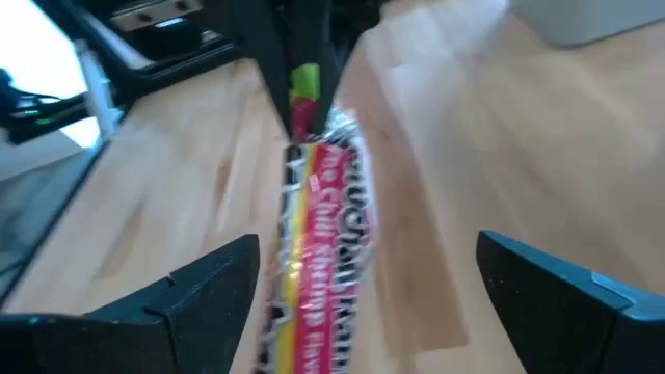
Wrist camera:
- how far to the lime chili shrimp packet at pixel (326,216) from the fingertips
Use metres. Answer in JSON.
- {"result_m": 0.017}
